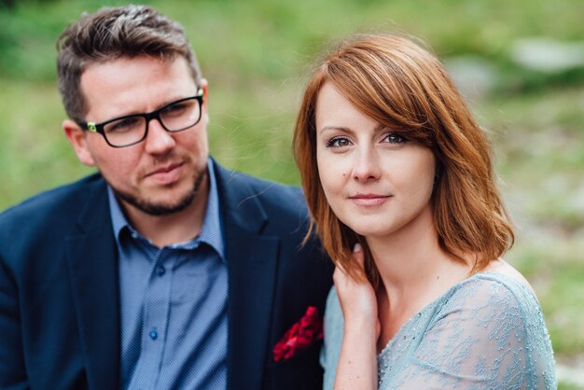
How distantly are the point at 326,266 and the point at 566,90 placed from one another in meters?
6.55

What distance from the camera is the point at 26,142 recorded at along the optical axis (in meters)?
6.46

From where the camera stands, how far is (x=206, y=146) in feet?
10.0

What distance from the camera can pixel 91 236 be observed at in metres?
3.02

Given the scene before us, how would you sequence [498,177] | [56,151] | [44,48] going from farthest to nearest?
[44,48] > [56,151] > [498,177]

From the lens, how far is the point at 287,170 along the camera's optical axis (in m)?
6.21

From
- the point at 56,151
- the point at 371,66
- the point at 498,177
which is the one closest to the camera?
the point at 371,66

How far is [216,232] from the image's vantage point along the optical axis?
302 cm

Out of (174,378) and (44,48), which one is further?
(44,48)

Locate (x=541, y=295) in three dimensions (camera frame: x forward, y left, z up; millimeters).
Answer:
(4891, -1478, -594)

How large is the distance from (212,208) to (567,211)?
3796 mm

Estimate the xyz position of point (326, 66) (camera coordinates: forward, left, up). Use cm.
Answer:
(236, -10, 37)

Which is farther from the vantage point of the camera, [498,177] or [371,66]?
[498,177]

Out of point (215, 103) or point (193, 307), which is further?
point (215, 103)

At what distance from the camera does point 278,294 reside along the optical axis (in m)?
2.93

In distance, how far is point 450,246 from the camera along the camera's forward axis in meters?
2.37

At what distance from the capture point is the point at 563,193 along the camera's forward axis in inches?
253

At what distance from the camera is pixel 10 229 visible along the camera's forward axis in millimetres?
3004

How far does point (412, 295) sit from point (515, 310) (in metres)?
0.37

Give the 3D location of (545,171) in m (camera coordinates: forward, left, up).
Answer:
(6.88, -2.11, 0.20)

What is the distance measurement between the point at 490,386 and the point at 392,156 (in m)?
0.66

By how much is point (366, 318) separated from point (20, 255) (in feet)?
4.19

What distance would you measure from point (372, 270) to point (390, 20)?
95 centimetres
